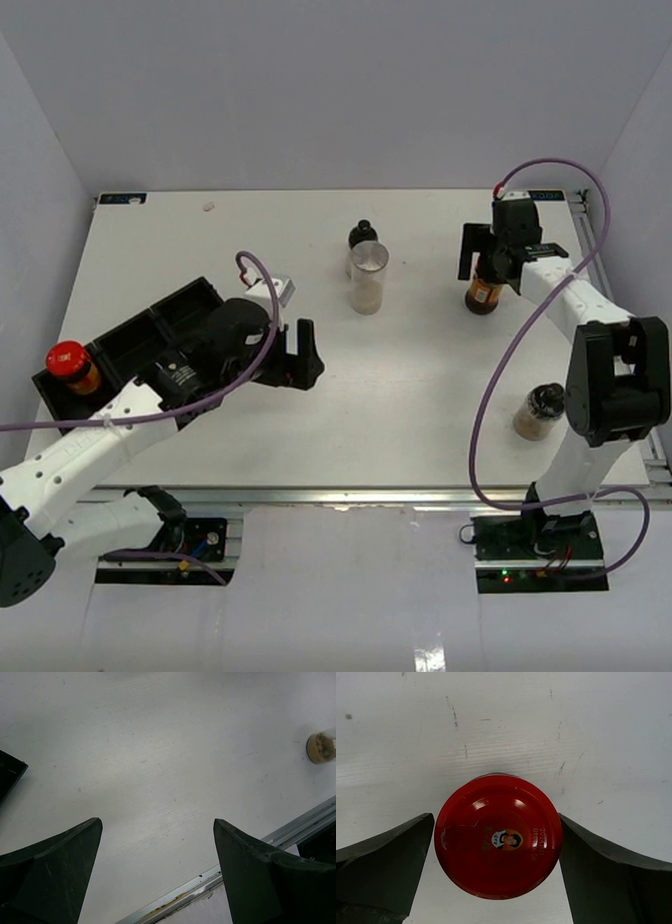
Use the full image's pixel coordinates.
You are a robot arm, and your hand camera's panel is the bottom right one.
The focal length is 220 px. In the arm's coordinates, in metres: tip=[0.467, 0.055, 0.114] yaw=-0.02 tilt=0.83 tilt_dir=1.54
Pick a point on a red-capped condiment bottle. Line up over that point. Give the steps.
Red-capped condiment bottle: at (497, 837)
Where the gripper would land: (492, 819)
Offset right in the picture ≈ 0.004 m
Offset up in the picture ≈ -0.001 m
Picture right, in the arm's axes = (cos(yaw), sin(yaw)) = (cos(-0.02), sin(-0.02)) = (1.000, -0.020)
Picture up, in the arm's axes = (-sin(yaw), cos(yaw)) = (0.020, 1.000)
Move = offset right × picture right + offset up × picture up = 0.004 × (1.000, -0.020) + (-0.001) × (0.020, 1.000) = (0.004, -0.001) m
Goal = tip + move = (0.467, 0.055) + (0.004, -0.001) = (0.471, 0.054) m
Distance to move = √(0.004² + (-0.001)²) = 0.004 m
Lined up before the move (within 0.02 m)? 0.004 < 0.02, so yes
